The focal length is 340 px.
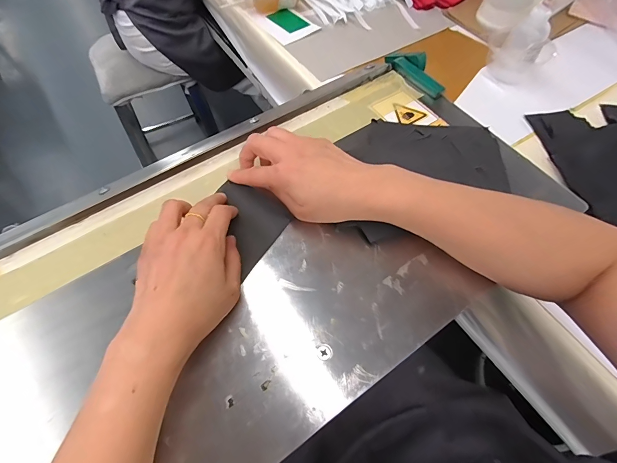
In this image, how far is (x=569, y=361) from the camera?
1.386 feet

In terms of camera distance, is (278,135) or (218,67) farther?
(218,67)

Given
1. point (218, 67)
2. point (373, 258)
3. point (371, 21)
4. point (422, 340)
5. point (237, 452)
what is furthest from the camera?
point (218, 67)

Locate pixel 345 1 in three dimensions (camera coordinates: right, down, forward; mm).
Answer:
(82, -517, 770)

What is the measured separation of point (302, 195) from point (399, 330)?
144 mm

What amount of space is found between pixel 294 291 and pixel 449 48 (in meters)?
0.695

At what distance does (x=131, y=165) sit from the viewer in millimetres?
1889

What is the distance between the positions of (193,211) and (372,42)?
0.642 meters

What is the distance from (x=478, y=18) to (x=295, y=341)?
82.2 centimetres

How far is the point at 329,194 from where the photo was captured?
0.295 m

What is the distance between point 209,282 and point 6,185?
1.810 metres

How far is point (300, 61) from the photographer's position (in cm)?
67.2

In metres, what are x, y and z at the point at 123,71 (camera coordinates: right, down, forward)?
(-0.592, -0.508, 1.063)

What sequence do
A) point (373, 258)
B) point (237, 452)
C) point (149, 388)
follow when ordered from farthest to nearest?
1. point (373, 258)
2. point (237, 452)
3. point (149, 388)

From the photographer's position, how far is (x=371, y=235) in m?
0.336

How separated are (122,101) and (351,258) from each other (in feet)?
3.623

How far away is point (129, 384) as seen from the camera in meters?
0.209

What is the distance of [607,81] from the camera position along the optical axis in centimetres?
68.1

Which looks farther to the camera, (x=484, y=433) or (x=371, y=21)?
(x=371, y=21)

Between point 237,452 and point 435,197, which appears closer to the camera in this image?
point 237,452

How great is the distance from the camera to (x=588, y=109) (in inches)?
24.71

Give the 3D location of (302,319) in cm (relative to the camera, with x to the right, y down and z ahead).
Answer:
(-0.6, 7.7, 29.6)

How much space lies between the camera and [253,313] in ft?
0.963
